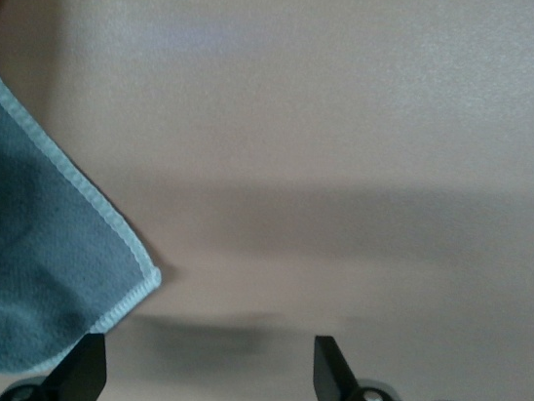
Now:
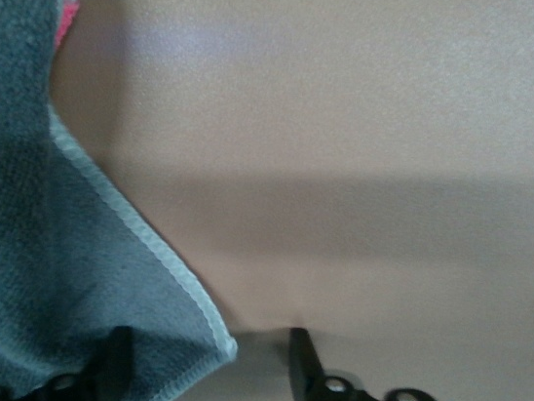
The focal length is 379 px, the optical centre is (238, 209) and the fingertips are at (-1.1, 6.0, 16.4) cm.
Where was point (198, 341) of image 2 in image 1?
[127, 276]
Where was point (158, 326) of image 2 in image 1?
[90, 264]
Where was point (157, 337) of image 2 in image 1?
[89, 274]
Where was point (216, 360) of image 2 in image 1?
[143, 288]
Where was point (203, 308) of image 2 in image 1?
[130, 245]
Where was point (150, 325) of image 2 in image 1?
[82, 263]
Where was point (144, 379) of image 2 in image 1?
[81, 313]
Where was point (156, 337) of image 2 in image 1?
[88, 274]
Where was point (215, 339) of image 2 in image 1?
[142, 271]
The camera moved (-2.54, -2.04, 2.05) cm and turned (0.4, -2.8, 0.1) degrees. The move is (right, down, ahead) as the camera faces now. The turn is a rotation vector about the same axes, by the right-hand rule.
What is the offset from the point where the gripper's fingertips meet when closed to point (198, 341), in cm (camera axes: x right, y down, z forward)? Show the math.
In image 1: (127, 276)
Lens distortion: small
With the camera's turn undone = (127, 276) rotated by (-0.4, 2.8, -0.1) degrees = (147, 278)
Shift in y = 278 − 341 = -63 px
Pixels from centre = 278 − 209 = 69 px
Depth = (focal length × move down − pixels from centre × move ahead) ÷ shift = (379 × (-2.04) − 69 × 2.05) ÷ (-63) = (-773.16 − 141.45) ÷ (-63) = -914.61 ÷ (-63) = 14.5 cm
Right of the camera = (x − centre x) × depth ÷ focal length = (198 − 238) × 14.5 ÷ 379 = -1.5 cm
Down from the camera = (y − centre y) × depth ÷ focal length = (341 − 209) × 14.5 ÷ 379 = 5.1 cm
From the fingertips = (right, down, depth) − fingertips = (-1.5, 5.1, 14.5) − (-1.1, 6.0, 16.4) = (-0.4, -0.9, -1.9) cm
Would closing now pinch that exact spot? maybe
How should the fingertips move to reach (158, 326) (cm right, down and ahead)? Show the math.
In image 1: (90, 264)
Lens distortion: small
With the camera's turn undone = (90, 264) rotated by (-0.4, 2.8, -0.1) degrees = (111, 266)
Shift in y = 266 − 326 = -60 px
Pixels from centre = 266 − 209 = 57 px
Depth = (focal length × move down − pixels from centre × move ahead) ÷ shift = (379 × (-2.04) − 57 × 2.05) ÷ (-60) = (-773.16 − 116.85) ÷ (-60) = -890.01 ÷ (-60) = 14.8 cm
Right of the camera = (x − centre x) × depth ÷ focal length = (158 − 238) × 14.8 ÷ 379 = -3.1 cm
Down from the camera = (y − centre y) × depth ÷ focal length = (326 − 209) × 14.8 ÷ 379 = 4.6 cm
From the fingertips = (right, down, depth) − fingertips = (-3.1, 4.6, 14.8) − (-1.1, 6.0, 16.4) = (-2.0, -1.4, -1.6) cm
Would closing now pinch that exact spot? maybe
